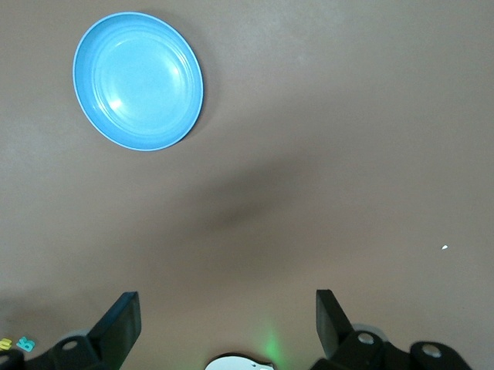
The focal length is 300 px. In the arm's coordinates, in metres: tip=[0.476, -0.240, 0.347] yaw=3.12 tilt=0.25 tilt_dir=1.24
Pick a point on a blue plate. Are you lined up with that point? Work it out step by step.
Blue plate: pixel (137, 77)
Going straight down, the gripper lands at: (256, 149)
Offset right in the picture: about -0.182 m
Offset up in the picture: about 0.112 m
Picture right, in the arm's axes = (cos(yaw), sin(yaw)) = (cos(3.12), sin(3.12)) = (-1.000, 0.022)
Picture up, in the arm's axes = (-sin(yaw), cos(yaw)) = (-0.022, -1.000)
Move = offset right * picture right + offset up * picture up = -0.182 * (-1.000, 0.022) + 0.112 * (-0.022, -1.000) = (0.180, -0.116) m
Target = tip + move = (0.476, -0.240) + (0.180, -0.116) = (0.656, -0.356) m
Length of the move = sqrt(0.180^2 + (-0.116)^2) = 0.214 m
Lined up (within 0.02 m)? 0.214 >= 0.02, so no
